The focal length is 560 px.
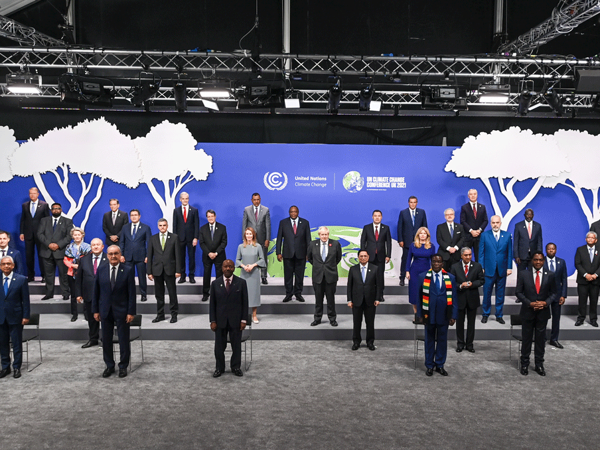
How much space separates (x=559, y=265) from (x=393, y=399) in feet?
9.72

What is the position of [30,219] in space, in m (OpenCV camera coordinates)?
(-4.41, -0.09, 9.86)

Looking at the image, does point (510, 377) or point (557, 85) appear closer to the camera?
point (510, 377)

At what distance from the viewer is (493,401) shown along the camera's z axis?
17.8 ft

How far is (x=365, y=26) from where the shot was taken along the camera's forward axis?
35.6ft

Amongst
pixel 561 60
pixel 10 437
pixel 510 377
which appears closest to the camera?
pixel 10 437

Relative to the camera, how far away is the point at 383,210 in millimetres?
10337

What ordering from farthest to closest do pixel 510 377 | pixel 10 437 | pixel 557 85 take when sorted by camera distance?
1. pixel 557 85
2. pixel 510 377
3. pixel 10 437

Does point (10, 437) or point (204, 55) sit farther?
point (204, 55)

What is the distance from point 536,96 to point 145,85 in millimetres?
6615

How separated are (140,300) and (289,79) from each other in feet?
14.0

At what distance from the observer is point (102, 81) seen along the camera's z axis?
920 centimetres

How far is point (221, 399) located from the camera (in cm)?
575

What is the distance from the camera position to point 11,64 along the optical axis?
9274 millimetres

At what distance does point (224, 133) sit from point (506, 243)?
5985 mm

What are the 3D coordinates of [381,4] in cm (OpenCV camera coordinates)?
(162, -431, 1079)

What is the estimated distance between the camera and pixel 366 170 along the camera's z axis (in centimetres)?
1031

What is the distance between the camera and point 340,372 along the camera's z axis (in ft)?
21.3

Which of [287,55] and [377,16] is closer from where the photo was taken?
[287,55]

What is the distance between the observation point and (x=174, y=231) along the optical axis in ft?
30.7

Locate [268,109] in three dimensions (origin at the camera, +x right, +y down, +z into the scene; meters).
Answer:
(-0.58, -2.26, 11.01)

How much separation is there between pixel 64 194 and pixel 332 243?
566 centimetres

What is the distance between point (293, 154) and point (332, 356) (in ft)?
14.7
